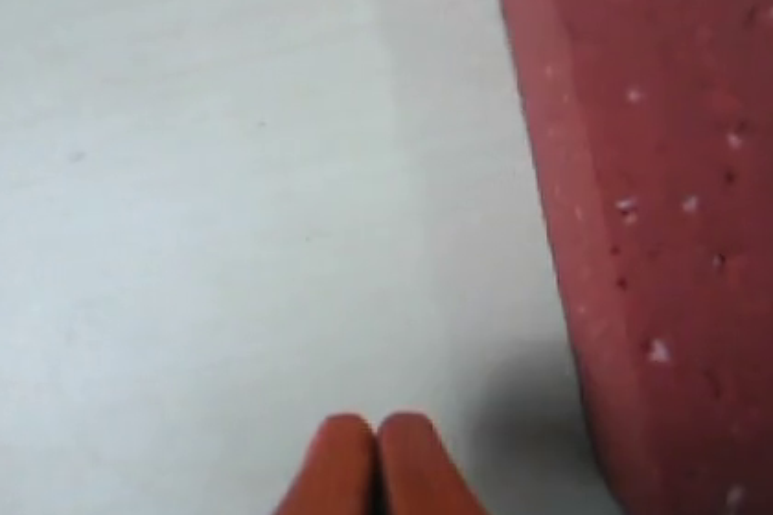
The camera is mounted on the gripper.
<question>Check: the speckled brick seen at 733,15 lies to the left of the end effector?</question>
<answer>no</answer>
